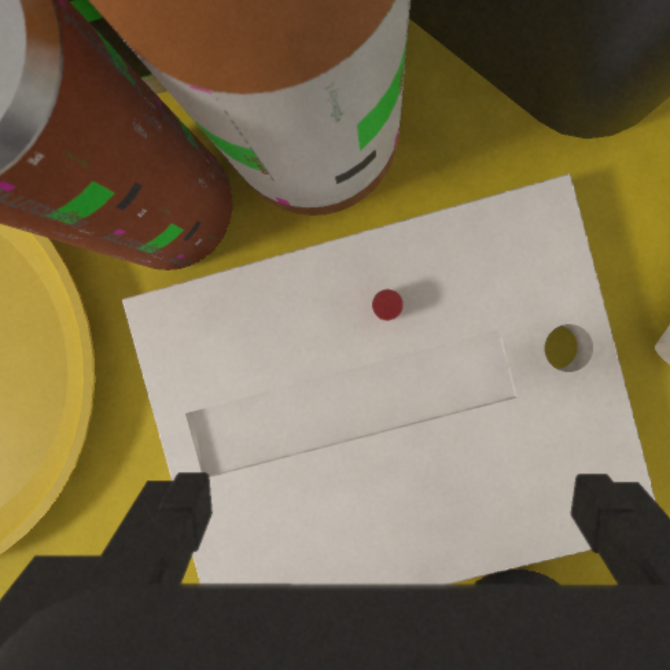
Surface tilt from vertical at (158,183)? 0 deg
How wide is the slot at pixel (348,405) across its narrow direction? 26 millimetres
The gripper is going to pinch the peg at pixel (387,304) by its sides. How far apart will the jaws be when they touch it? 11 millimetres
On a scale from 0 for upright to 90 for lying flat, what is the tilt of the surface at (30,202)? 0 deg
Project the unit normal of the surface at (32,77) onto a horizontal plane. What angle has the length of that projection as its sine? 45 deg
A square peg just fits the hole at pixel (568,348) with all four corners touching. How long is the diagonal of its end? 18 millimetres
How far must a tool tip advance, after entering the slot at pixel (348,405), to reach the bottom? 5 millimetres
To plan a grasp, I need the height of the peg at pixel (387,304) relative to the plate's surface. 12 millimetres
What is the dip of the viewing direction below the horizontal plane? 85 deg
